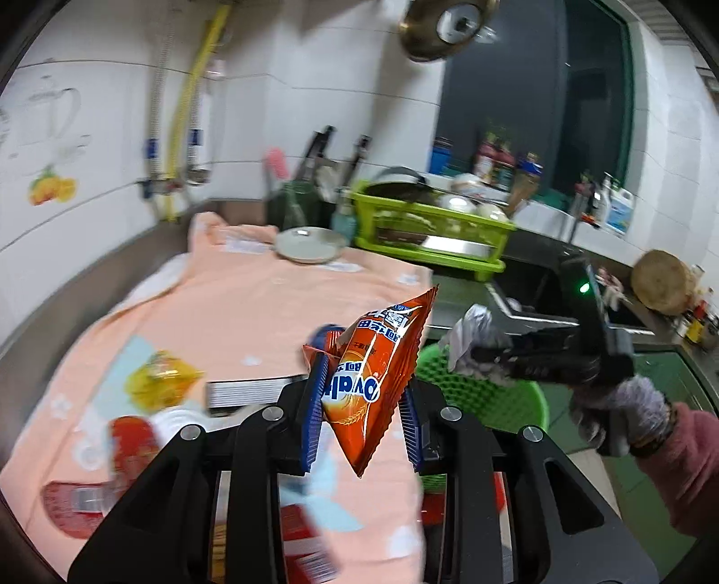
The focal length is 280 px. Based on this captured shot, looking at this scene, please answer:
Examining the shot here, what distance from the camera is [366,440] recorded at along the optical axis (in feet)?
0.292

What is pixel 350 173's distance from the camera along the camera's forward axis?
85.8 centimetres

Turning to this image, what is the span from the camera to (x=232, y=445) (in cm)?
6.5

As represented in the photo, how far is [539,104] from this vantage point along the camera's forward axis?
0.753 meters

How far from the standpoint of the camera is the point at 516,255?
96.2 centimetres

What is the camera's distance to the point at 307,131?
31.59 inches

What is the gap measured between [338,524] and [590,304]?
297 millimetres

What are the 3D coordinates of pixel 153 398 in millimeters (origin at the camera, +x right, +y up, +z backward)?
(-229, -118, -221)

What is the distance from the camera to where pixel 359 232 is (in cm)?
73.1

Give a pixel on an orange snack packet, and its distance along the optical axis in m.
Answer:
(373, 382), 0.102 m

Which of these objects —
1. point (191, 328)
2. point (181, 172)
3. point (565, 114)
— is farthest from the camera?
point (565, 114)

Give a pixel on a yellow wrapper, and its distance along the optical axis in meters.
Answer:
(155, 380), 0.237 meters

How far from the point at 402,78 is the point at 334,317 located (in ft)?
2.594

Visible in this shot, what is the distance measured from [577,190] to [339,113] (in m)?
1.014

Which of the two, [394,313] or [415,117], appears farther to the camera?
[415,117]

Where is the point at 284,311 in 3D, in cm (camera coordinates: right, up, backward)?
(-13.7, -3.7, -47.5)

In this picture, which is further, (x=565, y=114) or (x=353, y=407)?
(x=565, y=114)

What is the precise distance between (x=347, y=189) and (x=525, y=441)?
0.761m

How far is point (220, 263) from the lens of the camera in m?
0.592

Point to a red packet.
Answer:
(130, 445)
